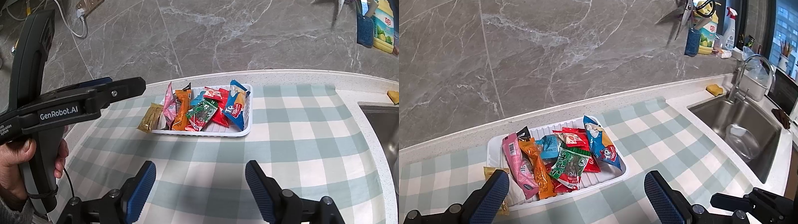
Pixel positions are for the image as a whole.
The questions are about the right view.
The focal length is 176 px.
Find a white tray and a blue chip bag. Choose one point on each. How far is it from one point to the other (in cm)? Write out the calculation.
White tray: at (605, 181), depth ≈ 37.2 cm
Blue chip bag: at (601, 146), depth ≈ 37.3 cm
Difference across the image ≈ 8.0 cm
Depth difference = 37.3 - 37.2 = 0.1 cm
Straight-line distance = √(difference across the image² + depth difference²) = √(8.0² + 0.1²) = 8.0 cm
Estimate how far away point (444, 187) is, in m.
0.326
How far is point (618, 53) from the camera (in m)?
0.474
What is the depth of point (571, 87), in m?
0.476
